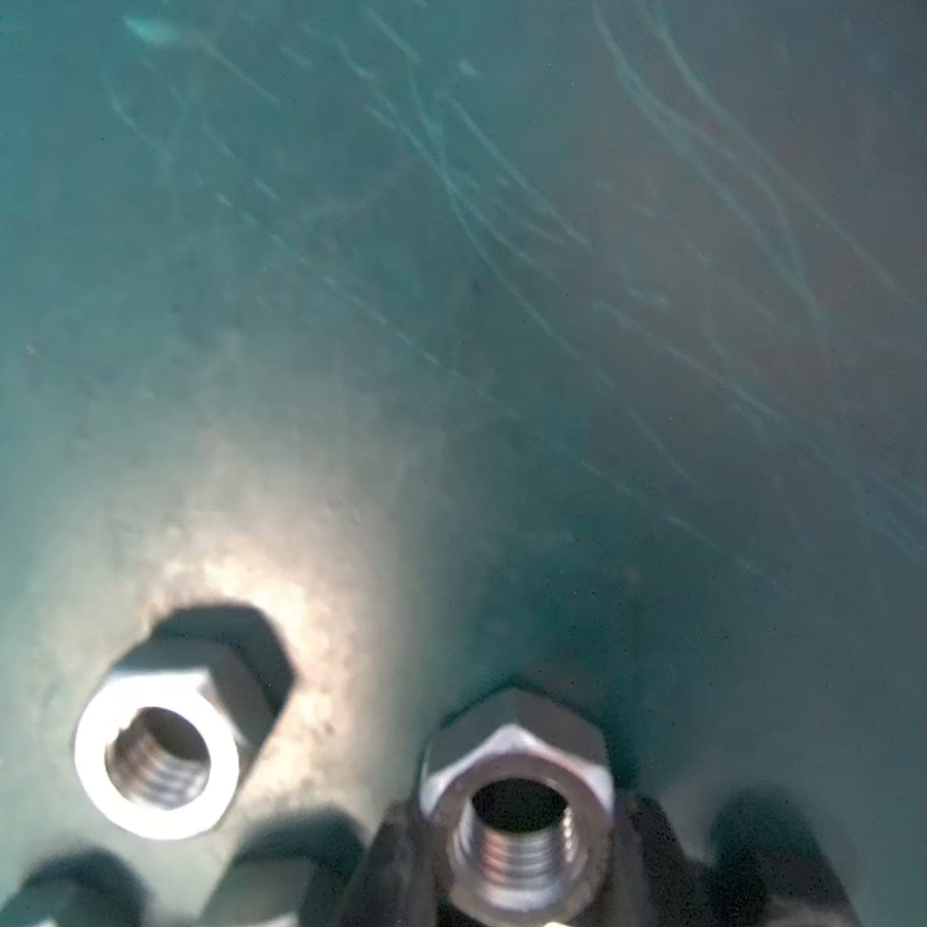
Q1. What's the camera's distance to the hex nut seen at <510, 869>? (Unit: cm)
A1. 9.0

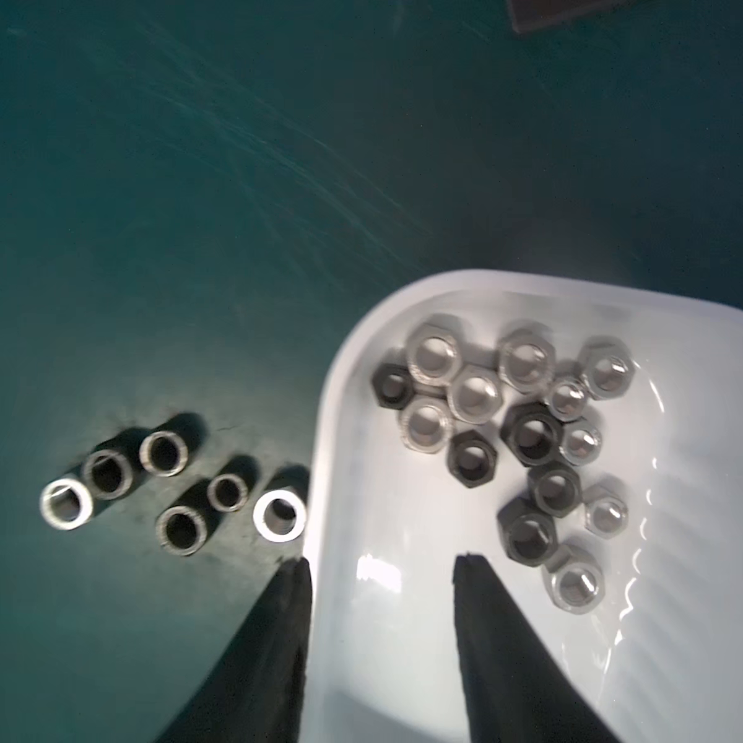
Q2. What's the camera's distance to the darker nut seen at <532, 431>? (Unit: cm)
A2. 19.0

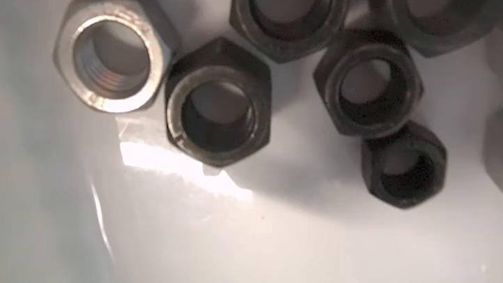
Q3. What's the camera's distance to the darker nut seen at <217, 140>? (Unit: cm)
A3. 11.0

